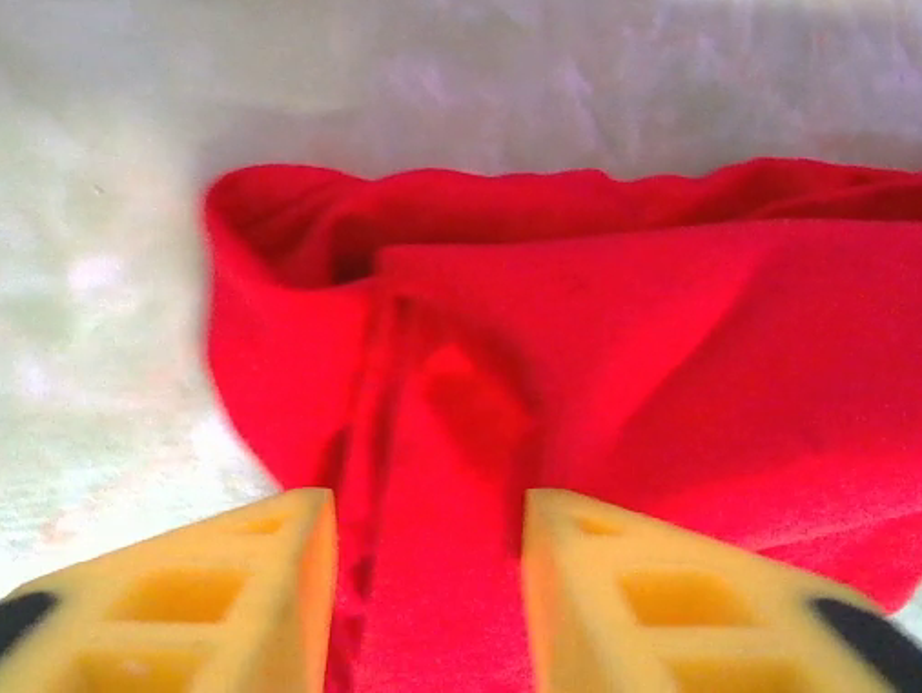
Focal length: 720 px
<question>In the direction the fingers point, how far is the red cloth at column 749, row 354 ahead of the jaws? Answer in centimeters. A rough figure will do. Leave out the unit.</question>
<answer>4</answer>
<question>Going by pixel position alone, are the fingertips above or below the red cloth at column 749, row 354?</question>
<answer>below</answer>
